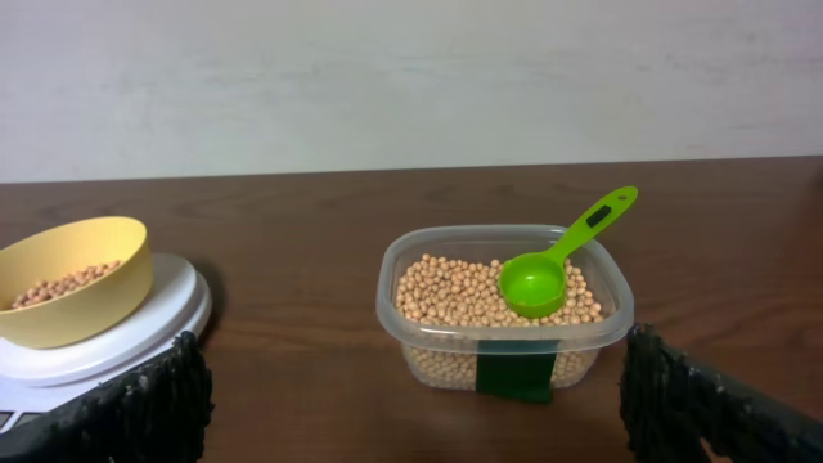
Is my end effector aligned on the scoop inside 5.1 cm? (yes/no) Answer: no
